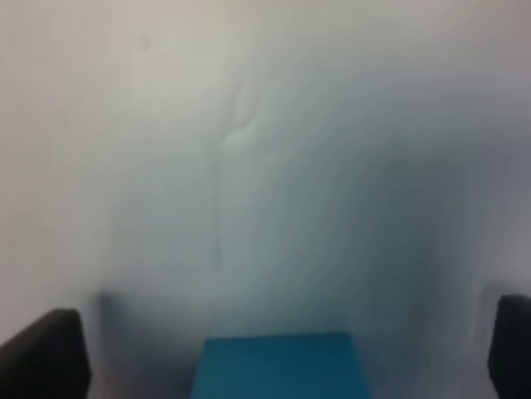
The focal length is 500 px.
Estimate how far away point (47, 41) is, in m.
0.118
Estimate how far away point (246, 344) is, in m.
0.132
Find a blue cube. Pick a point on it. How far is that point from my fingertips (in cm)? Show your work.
Where the fingertips would meet: pixel (277, 326), depth ≈ 12.0 cm
Blue cube: pixel (280, 366), depth ≈ 12.2 cm
Ahead = object depth − fingertip depth = 12.2 − 12.0 = 0.2 cm
Right of the fingertips ≈ 0.1 cm
Down from the fingertips ≈ 1.0 cm
Distance = √(ahead² + right² + down²) = √(0.2² + 0.1² + 1.0²) = 1.0 cm
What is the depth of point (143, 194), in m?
0.127
